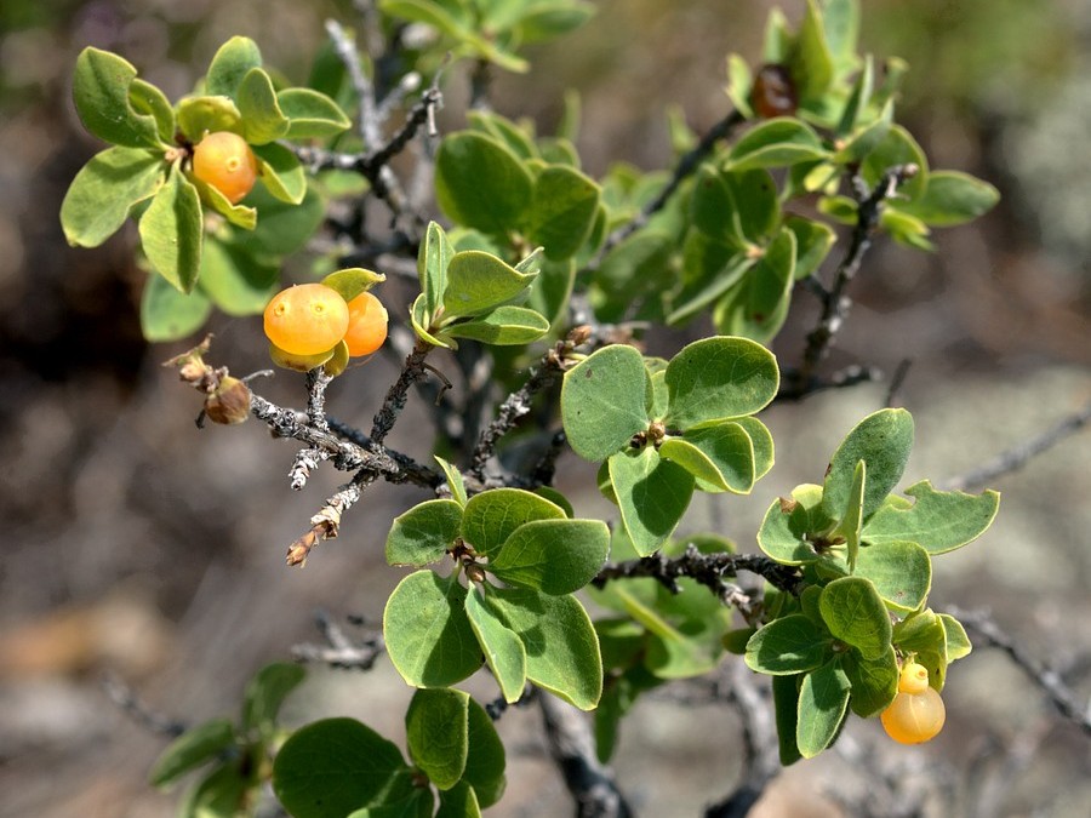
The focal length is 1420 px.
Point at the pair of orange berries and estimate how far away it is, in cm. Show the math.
Location: (324, 321)
Edge pixels: (264, 316), (386, 325)
Size in the image = √((386 - 264)² + (325 - 316)²) = 122 px
True size ≈ 1.4 cm
Distance = focal length · true size / size in the image = 1420 · 1.4 / 122 = 16.3 cm
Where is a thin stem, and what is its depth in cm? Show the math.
Location: (846, 275)
Edge pixels: (798, 394), (895, 166)
Size in the image = √((895 - 798)² + (394 - 166)²) = 248 px
True size ≈ 3.8 cm
Distance = focal length · true size / size in the image = 1420 · 3.8 / 248 = 21.8 cm
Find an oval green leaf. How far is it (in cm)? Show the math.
Location: (173, 232)
Edge pixels: (172, 167), (180, 291)
Size in the image = √((180 - 172)² + (291 - 167)²) = 124 px
True size ≈ 1.6 cm
Distance = focal length · true size / size in the image = 1420 · 1.6 / 124 = 18.3 cm
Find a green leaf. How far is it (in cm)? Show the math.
Location: (934, 519)
Edge pixels: (864, 527), (998, 508)
Size in the image = √((998 - 864)² + (527 - 508)²) = 135 px
True size ≈ 1.6 cm
Distance = focal length · true size / size in the image = 1420 · 1.6 / 135 = 16.8 cm
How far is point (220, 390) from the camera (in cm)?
15.3
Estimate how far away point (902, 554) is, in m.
0.160
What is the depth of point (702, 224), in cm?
21.0
